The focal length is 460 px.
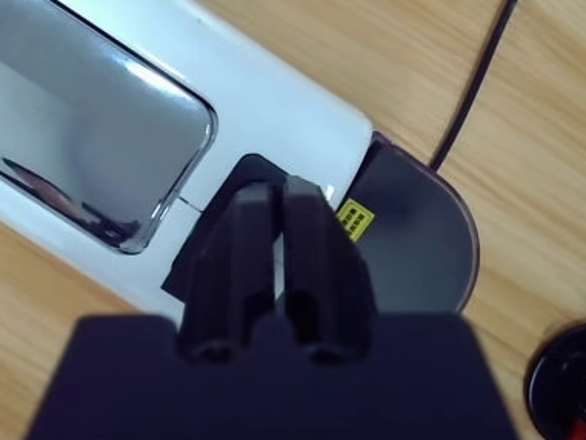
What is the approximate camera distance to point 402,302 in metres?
0.188

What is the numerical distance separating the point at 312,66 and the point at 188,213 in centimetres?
24.0

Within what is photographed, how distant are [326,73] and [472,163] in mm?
130

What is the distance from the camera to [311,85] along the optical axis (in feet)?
0.466

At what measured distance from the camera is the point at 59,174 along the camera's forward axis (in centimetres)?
12.9

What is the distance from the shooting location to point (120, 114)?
12.7 cm

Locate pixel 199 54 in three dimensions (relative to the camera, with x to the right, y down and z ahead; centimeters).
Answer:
(-2.7, -4.7, 12.8)

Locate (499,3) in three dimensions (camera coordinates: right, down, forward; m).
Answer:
(0.149, -0.156, 0.333)

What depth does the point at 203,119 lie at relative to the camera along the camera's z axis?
127mm

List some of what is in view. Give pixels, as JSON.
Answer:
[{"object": "grey water tank", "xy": [420, 239]}]

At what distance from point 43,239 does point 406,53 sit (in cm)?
28.8

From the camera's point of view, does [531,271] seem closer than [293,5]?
No

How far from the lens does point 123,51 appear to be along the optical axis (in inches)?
4.91

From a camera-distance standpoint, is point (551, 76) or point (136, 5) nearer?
point (136, 5)

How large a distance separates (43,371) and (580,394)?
0.425 meters

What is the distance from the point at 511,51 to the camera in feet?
1.111

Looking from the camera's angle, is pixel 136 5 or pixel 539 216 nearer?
pixel 136 5

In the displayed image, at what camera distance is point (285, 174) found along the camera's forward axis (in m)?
0.130
